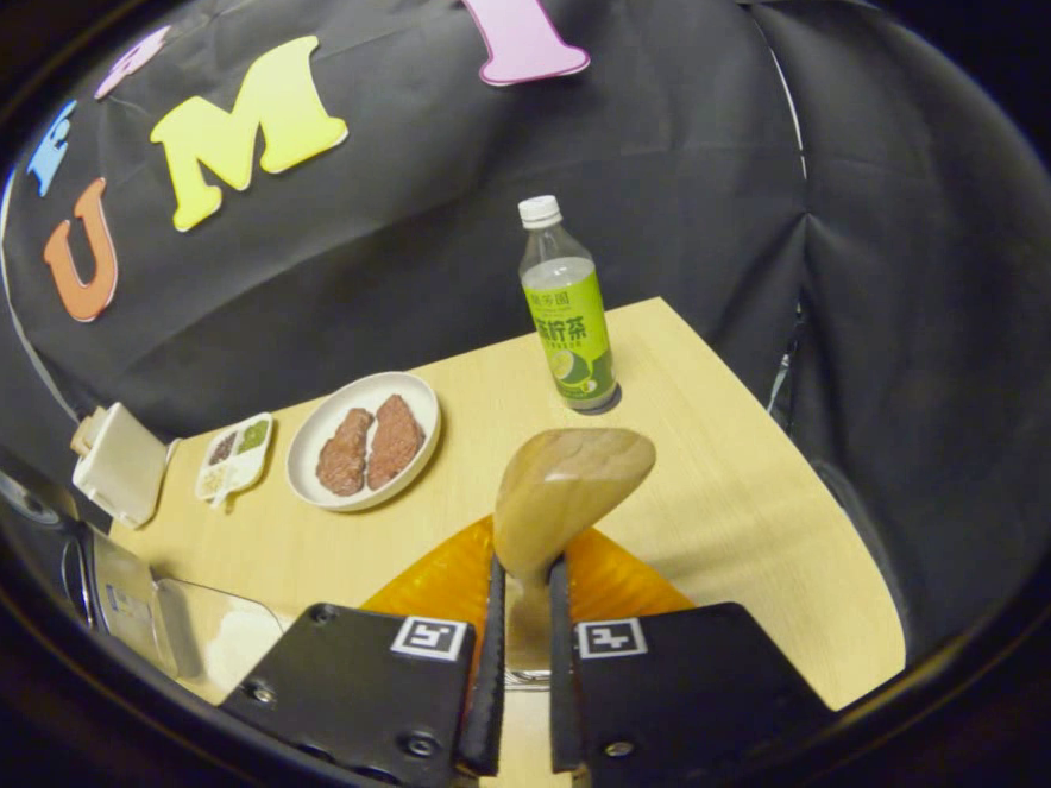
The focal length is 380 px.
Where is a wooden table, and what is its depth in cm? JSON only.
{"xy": [716, 503], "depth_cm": 24.3}
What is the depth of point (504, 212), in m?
0.534
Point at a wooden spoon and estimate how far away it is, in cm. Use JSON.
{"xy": [573, 485], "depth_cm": 7.9}
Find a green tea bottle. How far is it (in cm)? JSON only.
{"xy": [570, 313], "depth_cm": 29.0}
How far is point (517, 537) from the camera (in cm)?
9.3
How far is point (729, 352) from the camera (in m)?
0.729
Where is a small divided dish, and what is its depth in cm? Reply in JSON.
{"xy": [234, 455], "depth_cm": 42.2}
